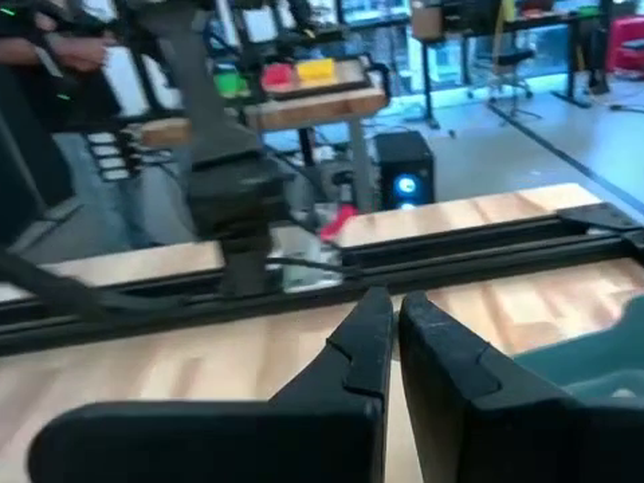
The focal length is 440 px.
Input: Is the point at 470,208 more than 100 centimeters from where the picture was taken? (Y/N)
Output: N
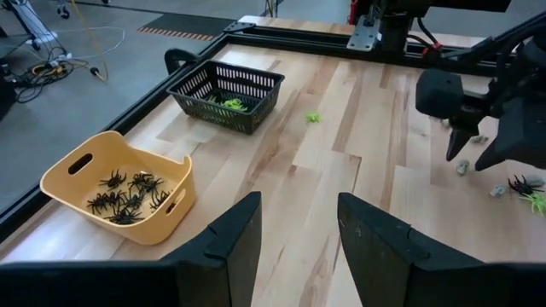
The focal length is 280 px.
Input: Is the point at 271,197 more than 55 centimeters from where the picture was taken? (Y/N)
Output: N
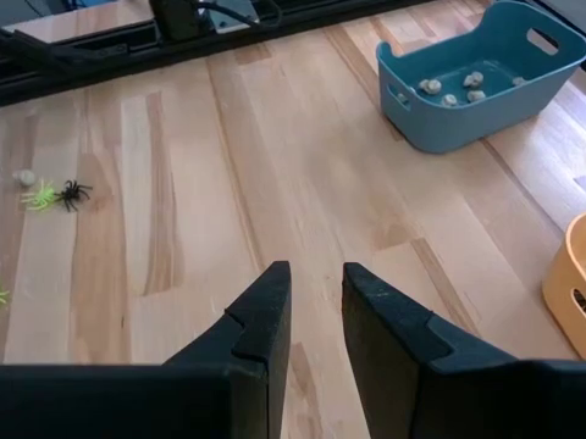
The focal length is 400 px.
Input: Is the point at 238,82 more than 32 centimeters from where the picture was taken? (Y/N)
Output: Y
